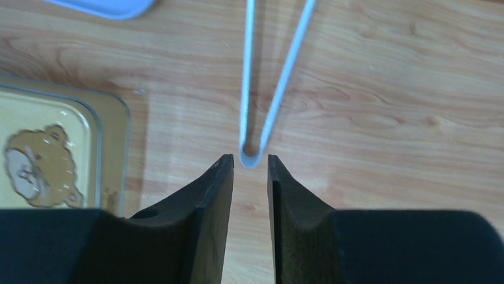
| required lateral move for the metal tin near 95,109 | left |
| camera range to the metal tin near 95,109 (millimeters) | 201 |
